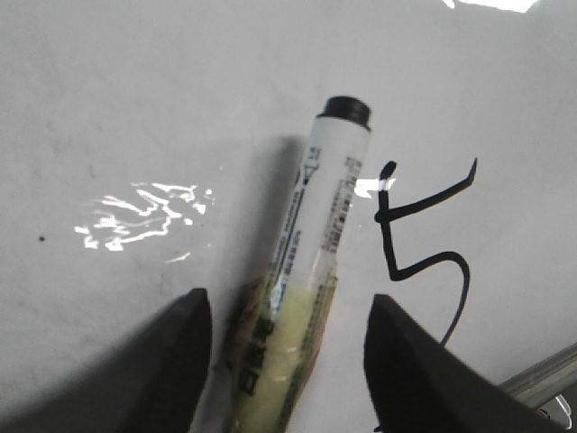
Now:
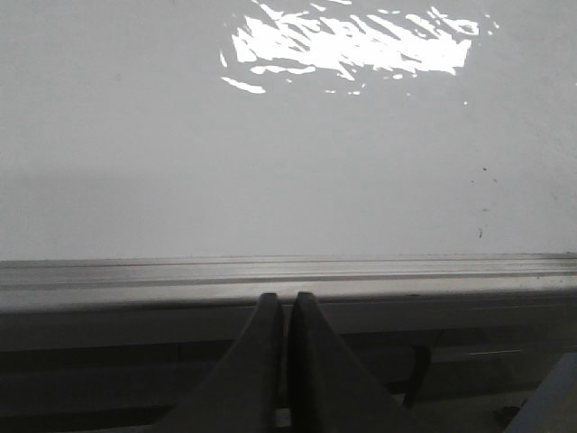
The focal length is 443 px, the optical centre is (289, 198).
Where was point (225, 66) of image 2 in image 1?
out of view
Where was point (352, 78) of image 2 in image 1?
out of view
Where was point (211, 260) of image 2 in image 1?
out of view
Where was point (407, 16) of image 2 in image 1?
out of view
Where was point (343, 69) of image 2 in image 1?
out of view
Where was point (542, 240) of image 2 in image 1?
out of view
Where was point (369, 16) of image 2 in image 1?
out of view
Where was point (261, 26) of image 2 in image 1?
out of view
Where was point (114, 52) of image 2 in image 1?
out of view
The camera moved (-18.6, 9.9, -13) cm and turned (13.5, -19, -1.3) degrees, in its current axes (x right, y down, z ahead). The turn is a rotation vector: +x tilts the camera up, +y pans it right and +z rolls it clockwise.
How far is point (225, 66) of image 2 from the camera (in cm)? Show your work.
In image 1: out of view, so can't triangulate
Estimated depth: about 19.8 cm
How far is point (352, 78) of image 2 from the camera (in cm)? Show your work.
In image 1: out of view, so can't triangulate
Estimated depth: about 21.0 cm
